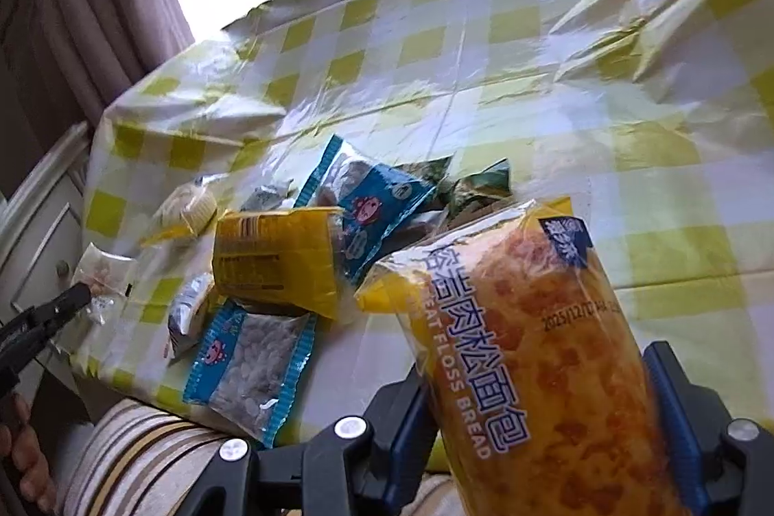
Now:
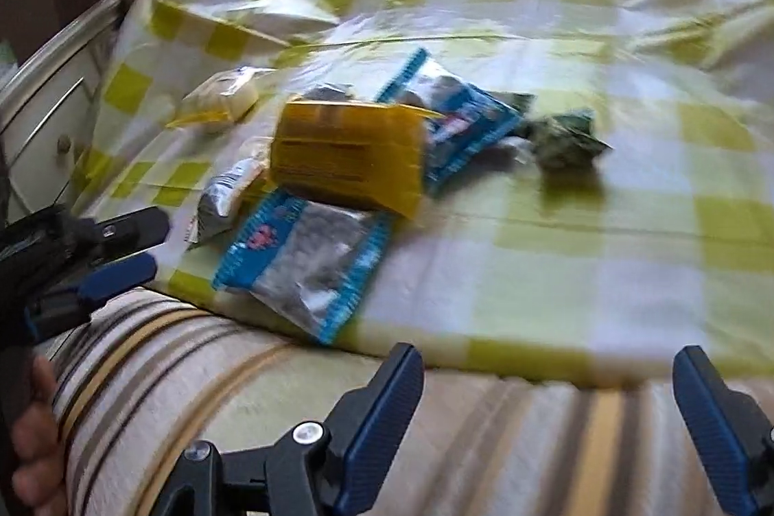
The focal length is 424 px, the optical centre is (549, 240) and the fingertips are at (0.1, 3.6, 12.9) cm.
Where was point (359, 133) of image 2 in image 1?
[272, 244]
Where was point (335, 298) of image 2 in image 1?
[274, 405]
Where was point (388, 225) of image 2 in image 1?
[314, 327]
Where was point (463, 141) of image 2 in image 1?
[377, 227]
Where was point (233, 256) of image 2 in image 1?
[195, 372]
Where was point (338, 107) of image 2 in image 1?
[254, 219]
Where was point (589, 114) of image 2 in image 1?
[505, 167]
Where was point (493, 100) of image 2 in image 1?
[405, 175]
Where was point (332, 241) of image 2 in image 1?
[267, 350]
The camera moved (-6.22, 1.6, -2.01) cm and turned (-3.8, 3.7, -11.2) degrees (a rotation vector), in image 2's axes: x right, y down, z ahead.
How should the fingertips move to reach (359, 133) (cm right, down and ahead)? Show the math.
Same point in image 1: (272, 244)
Lens distortion: too large to triangulate
Depth ~ 21.2 cm
Right of the camera ~ -10.5 cm
Down from the camera ~ -5.9 cm
From the fingertips = (right, down, depth) - fingertips = (-10.5, -5.9, 21.2) - (0.1, 3.6, 12.9) = (-10.6, -9.5, 8.3) cm
If I closed now, would that point be between the fingertips? no
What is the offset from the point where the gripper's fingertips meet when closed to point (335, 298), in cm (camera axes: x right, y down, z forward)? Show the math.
Same point in image 1: (274, 405)
Lens distortion: too large to triangulate
Depth ~ 18.9 cm
Right of the camera ~ -10.6 cm
Down from the camera ~ 2.8 cm
From the fingertips = (right, down, depth) - fingertips = (-10.6, 2.8, 18.9) - (0.1, 3.6, 12.9) = (-10.7, -0.8, 6.0) cm
If I closed now, would that point be between the fingertips? no
